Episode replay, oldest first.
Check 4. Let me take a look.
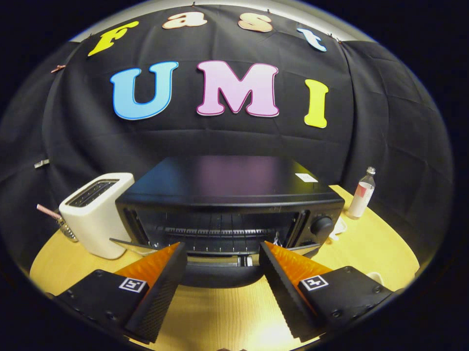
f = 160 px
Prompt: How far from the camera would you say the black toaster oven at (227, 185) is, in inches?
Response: 8.9 in

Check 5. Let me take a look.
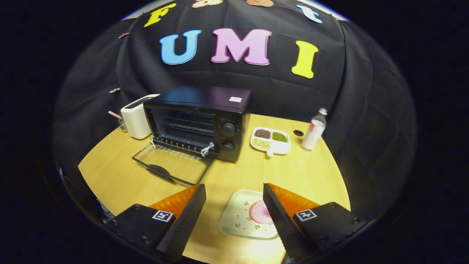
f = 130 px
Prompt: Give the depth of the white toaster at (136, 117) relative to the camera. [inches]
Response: 15.1 in

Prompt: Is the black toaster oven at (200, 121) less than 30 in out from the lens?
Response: yes

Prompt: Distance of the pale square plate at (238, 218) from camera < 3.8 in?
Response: no

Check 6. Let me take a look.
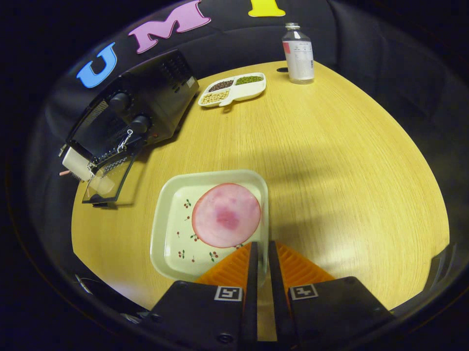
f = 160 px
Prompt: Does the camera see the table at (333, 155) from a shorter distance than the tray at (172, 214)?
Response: yes

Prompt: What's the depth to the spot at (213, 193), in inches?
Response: 7.9 in

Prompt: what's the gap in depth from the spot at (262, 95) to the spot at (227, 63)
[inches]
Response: 9.4 in

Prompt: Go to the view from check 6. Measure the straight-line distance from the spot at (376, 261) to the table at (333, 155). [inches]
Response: 6.2 in

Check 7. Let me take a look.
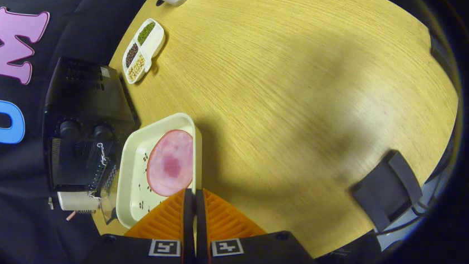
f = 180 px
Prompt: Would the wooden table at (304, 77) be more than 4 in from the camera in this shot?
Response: yes

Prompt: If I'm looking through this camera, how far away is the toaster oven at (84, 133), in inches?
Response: 9.5 in

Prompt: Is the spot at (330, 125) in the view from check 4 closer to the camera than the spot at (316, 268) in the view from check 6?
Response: no

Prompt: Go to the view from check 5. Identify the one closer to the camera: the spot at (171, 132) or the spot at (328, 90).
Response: the spot at (171, 132)

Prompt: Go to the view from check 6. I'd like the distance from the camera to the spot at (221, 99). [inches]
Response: 12.0 in

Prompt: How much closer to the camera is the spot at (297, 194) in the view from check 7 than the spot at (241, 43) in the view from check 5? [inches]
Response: 15.8 in

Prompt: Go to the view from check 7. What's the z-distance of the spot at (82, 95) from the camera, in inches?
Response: 9.6 in

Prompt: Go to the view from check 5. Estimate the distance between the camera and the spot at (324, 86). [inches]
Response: 26.3 in

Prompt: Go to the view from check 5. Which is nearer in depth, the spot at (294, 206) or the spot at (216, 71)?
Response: the spot at (294, 206)

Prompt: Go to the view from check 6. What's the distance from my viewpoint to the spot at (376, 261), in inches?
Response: 3.6 in

